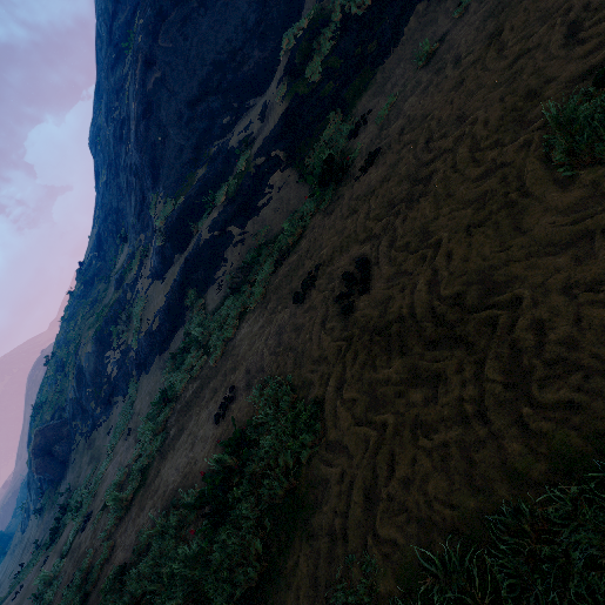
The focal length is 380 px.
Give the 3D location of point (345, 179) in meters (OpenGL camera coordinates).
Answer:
(0.97, 2.67, -8.30)

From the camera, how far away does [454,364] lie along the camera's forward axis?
2.75 m

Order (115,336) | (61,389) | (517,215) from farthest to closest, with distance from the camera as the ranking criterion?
(61,389) → (115,336) → (517,215)

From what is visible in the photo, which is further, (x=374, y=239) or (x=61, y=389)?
(x=61, y=389)

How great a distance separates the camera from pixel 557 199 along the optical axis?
2776 mm

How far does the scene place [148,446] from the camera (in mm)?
9886

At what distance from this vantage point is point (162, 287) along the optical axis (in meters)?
17.6

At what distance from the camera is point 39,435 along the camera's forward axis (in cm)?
2575

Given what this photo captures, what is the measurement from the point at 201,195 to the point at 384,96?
32.2 ft

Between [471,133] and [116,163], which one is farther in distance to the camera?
[116,163]

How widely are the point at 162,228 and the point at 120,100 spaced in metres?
17.7

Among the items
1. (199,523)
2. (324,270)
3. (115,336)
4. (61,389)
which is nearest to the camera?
(199,523)

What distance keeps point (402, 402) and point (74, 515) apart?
1804 cm

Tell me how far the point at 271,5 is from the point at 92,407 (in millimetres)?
23270

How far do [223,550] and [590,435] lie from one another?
12.2 ft

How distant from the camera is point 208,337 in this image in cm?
1167

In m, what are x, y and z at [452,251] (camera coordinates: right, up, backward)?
(1.45, 0.48, -3.54)

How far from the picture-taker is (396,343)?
3.52 meters

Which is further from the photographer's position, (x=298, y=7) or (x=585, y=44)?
(x=298, y=7)

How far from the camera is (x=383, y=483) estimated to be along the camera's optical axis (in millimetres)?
2697

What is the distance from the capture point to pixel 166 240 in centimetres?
1788

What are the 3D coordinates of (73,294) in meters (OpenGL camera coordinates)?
(-21.03, 0.64, -36.19)

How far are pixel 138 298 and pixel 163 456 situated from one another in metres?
13.1
